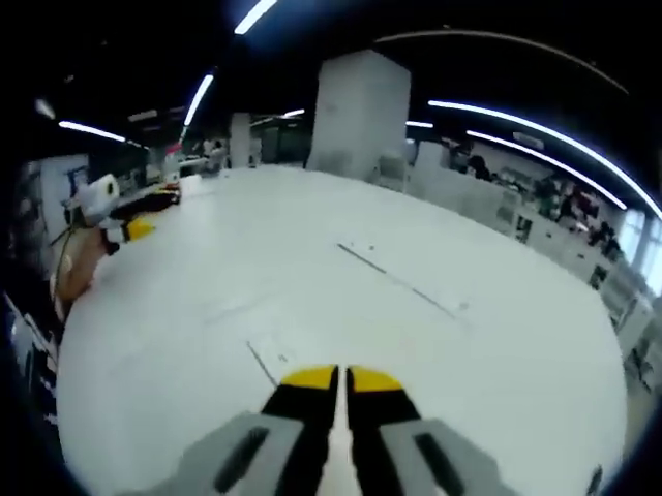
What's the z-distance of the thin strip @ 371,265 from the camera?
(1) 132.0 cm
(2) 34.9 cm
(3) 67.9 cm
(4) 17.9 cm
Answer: (2)
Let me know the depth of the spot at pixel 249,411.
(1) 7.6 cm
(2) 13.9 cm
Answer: (2)
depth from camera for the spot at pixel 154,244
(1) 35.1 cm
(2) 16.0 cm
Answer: (1)
